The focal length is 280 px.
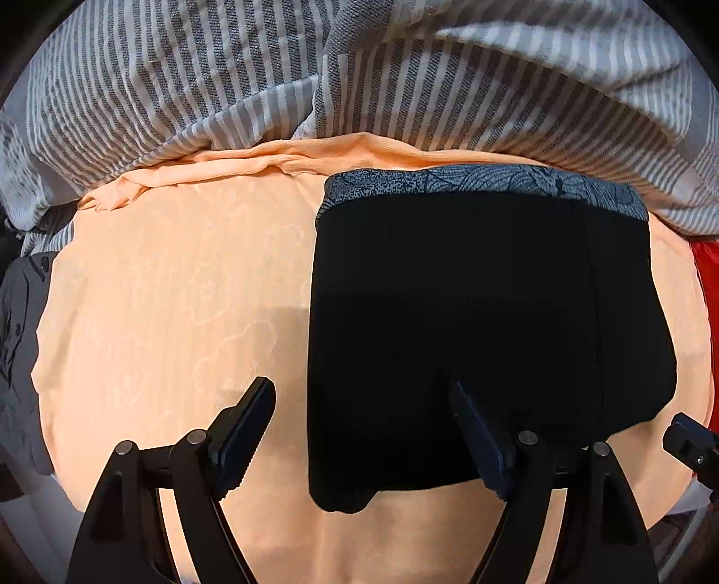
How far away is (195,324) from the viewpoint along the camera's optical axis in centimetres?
20.9

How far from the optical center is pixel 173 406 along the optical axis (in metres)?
0.192

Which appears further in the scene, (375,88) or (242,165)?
(242,165)

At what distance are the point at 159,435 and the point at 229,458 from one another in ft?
0.644

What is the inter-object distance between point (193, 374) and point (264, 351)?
0.069m

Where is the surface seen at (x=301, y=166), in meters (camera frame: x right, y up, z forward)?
(-0.053, 0.129, 0.234)

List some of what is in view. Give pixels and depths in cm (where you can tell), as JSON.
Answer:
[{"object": "grey-and-white striped duvet", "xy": [180, 81]}, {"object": "folded black pants", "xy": [472, 315], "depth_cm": 13.2}, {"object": "dark grey garment", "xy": [20, 342]}, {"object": "red cloth", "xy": [706, 279]}]

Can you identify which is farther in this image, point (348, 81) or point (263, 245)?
point (263, 245)

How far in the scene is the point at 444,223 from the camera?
15.1cm

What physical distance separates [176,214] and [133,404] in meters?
0.194

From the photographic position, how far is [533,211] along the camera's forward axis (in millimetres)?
142

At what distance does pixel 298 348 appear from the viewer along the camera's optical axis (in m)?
0.209

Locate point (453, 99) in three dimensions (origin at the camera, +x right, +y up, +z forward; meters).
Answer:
(0.077, 0.166, 0.171)

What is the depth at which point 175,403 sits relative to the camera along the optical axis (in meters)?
0.192

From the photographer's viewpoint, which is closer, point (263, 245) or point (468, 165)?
point (468, 165)

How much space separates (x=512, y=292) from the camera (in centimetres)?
13.1

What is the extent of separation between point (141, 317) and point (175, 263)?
6.4 cm

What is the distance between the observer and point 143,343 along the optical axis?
8.00 inches
